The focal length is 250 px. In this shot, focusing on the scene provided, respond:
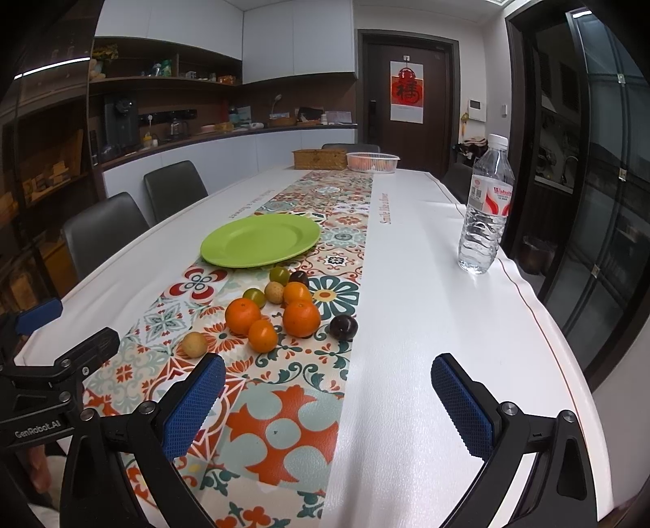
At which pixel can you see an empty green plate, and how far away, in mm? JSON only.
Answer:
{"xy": [261, 240], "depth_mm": 446}

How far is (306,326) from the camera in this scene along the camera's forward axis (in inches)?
9.52

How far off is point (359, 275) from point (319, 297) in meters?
0.075

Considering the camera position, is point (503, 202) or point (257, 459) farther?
point (503, 202)

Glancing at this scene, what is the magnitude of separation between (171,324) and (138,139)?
1.582 meters

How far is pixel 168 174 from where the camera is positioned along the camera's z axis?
1.005 metres

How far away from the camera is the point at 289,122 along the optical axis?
1.920 metres

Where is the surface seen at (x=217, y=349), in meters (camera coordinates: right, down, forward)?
(-0.118, 0.074, 0.239)

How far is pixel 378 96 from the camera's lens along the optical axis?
6.308 ft

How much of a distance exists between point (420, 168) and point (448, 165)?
0.296m

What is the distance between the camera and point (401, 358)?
231mm

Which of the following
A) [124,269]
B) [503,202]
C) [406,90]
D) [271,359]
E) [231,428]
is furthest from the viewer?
[406,90]

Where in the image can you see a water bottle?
(485,207)

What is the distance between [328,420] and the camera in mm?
179

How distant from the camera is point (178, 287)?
0.334 m

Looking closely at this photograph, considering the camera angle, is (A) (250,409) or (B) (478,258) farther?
(B) (478,258)

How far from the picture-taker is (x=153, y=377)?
19.9 centimetres

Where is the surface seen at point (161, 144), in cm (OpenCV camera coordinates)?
(-115.0, -93.0, 125.2)

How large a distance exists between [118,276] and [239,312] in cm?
34.8
